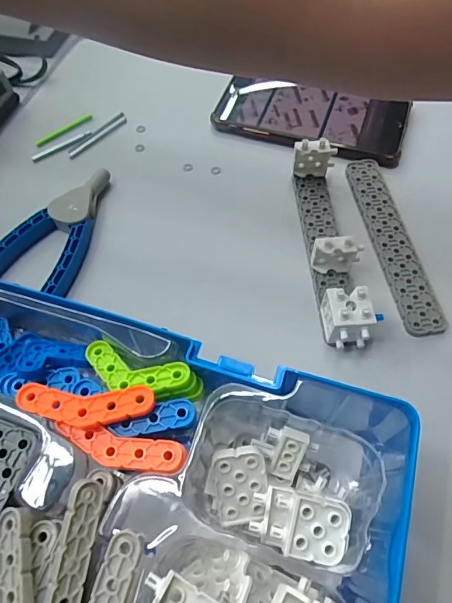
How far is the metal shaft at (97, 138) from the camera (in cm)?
37.7
